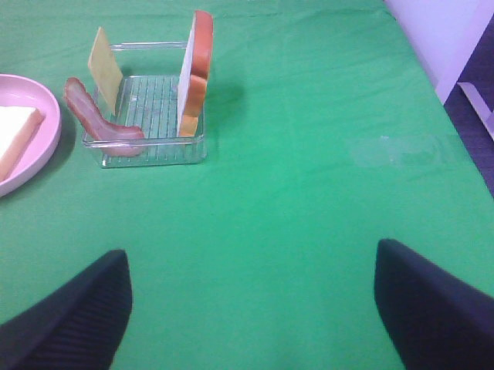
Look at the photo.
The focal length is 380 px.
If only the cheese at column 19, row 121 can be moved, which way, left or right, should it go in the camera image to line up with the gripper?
right

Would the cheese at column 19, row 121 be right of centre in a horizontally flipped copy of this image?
yes

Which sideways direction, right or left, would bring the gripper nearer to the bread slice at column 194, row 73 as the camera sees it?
left

